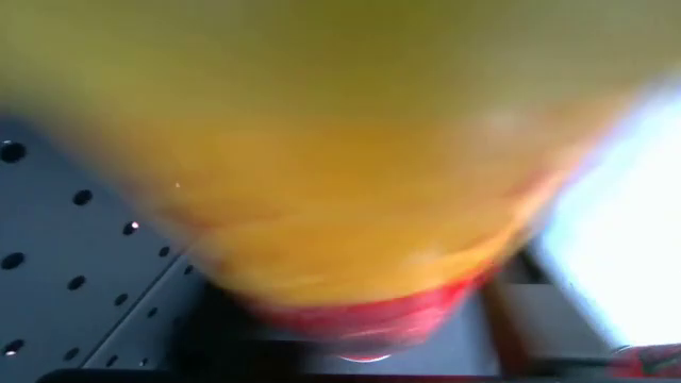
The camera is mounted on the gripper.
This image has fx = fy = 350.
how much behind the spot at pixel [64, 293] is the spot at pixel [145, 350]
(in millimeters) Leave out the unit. 52
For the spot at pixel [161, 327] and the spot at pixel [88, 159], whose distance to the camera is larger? spot at pixel [161, 327]
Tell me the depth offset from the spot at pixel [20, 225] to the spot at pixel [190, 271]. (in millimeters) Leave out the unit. 78
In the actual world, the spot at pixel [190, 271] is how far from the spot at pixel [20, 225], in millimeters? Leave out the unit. 85
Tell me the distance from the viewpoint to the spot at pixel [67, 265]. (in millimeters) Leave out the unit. 114
